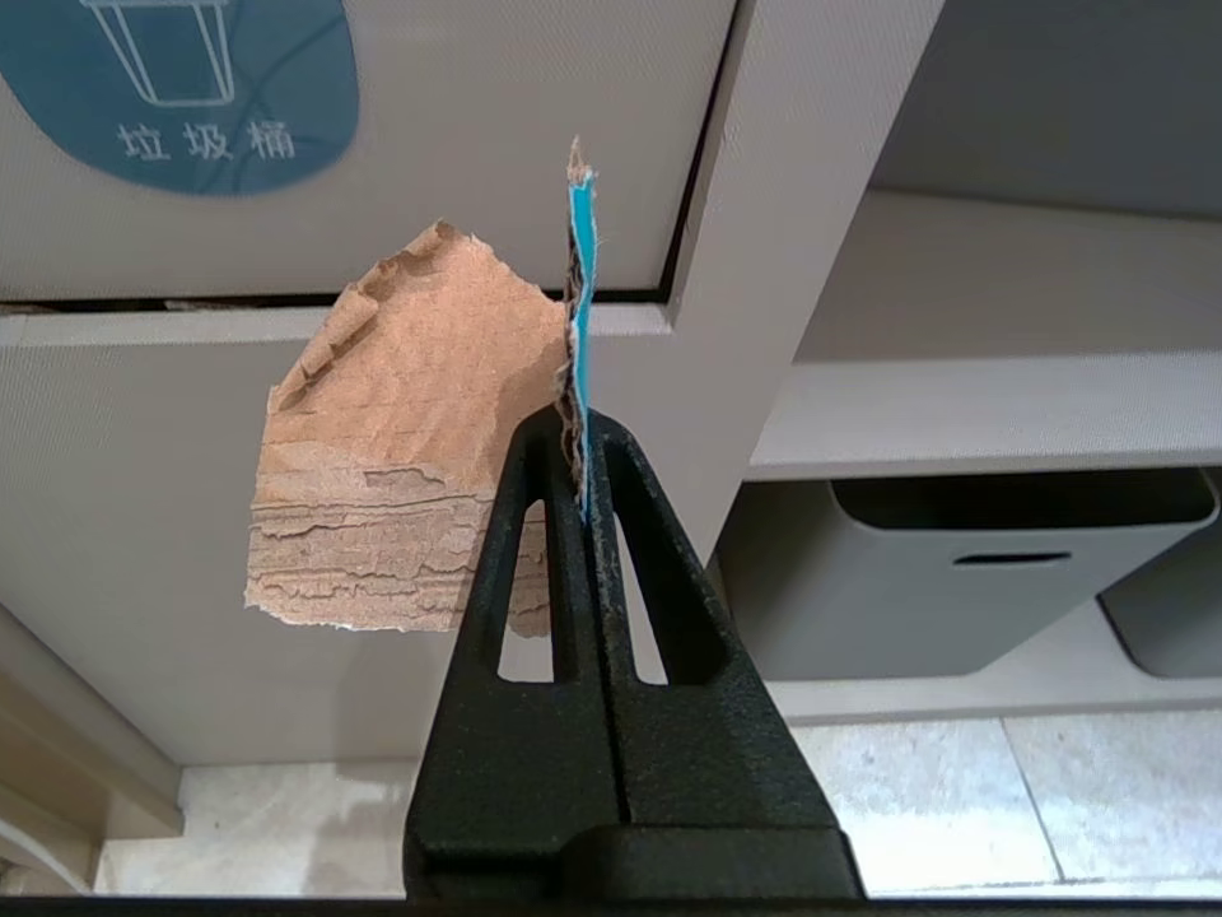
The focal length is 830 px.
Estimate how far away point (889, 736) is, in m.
0.789
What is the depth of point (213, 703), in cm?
63.7
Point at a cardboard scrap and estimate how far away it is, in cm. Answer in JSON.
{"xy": [433, 358], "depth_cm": 15.4}
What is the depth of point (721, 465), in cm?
40.3
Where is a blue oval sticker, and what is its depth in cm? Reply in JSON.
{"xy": [190, 93], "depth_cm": 23.6}
